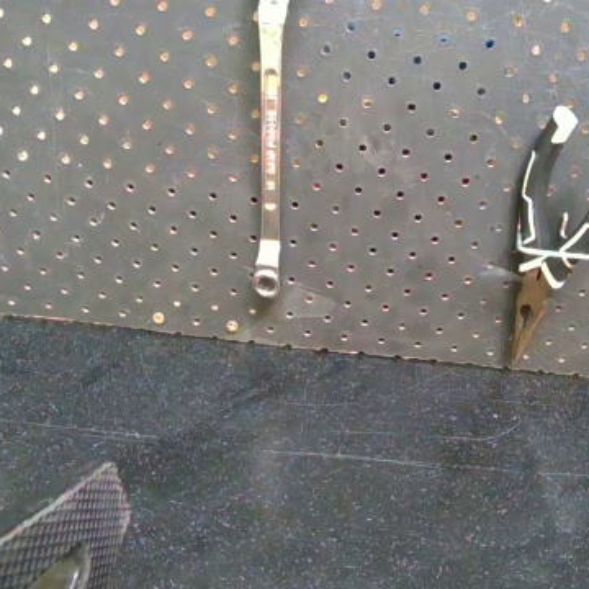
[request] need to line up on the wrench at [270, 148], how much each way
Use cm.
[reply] left by 7 centimeters, then up by 1 centimeter
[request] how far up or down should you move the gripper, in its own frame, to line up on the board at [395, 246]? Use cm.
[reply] down by 5 centimeters
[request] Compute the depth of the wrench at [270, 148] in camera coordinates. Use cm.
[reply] 31 centimeters
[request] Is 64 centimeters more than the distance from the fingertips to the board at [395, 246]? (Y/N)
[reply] Y
